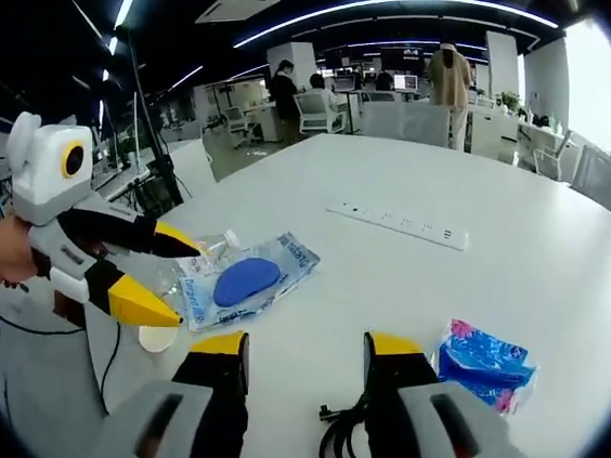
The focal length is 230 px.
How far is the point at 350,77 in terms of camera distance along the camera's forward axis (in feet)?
9.478

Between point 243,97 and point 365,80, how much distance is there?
332.1cm

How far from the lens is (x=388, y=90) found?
2.109 m

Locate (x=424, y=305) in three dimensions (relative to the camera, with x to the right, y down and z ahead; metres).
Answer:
(0.156, 0.100, 0.260)

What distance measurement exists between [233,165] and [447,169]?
3.409 meters

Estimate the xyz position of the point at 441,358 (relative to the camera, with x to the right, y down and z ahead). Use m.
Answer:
(0.140, 0.132, 0.175)

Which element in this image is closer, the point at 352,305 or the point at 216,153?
the point at 352,305

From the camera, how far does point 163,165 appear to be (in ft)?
2.176

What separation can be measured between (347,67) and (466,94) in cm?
184.8

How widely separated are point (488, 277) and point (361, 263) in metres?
0.213

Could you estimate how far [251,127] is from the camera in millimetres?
4399

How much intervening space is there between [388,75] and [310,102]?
1064 mm

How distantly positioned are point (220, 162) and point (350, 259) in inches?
153.27

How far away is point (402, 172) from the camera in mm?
592

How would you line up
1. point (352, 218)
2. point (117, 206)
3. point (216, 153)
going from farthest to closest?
point (216, 153) → point (352, 218) → point (117, 206)

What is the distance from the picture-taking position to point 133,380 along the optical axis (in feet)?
0.656

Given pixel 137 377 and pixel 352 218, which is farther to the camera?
pixel 352 218

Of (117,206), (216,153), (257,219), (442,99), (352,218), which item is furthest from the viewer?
(216,153)

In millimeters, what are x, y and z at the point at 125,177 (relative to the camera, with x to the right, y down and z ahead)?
(-605, -177, 577)

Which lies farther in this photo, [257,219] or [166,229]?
[257,219]

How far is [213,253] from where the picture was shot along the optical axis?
0.370 m

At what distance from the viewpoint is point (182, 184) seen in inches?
74.49

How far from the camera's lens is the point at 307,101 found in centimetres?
265.3
